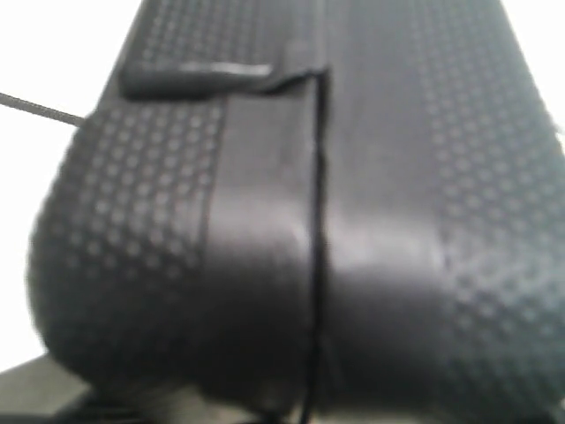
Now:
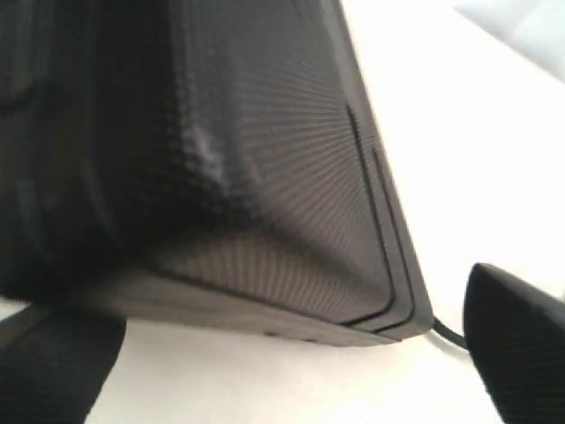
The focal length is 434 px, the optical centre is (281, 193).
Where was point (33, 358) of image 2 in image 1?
on the gripper
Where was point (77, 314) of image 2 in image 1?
on the gripper
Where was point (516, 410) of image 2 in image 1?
on the gripper
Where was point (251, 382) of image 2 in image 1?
out of view
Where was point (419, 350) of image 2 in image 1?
out of view
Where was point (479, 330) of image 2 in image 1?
on the gripper
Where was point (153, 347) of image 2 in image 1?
out of view
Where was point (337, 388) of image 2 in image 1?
out of view
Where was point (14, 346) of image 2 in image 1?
on the gripper
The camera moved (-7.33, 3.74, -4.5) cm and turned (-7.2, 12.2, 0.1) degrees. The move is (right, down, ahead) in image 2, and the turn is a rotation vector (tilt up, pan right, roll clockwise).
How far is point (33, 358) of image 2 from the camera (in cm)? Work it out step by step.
In image 1: it moves with the camera, so can't triangulate
Depth ≈ 7.5 cm
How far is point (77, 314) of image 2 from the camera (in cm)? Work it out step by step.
In image 1: it moves with the camera, so can't triangulate
Depth ≈ 9.1 cm
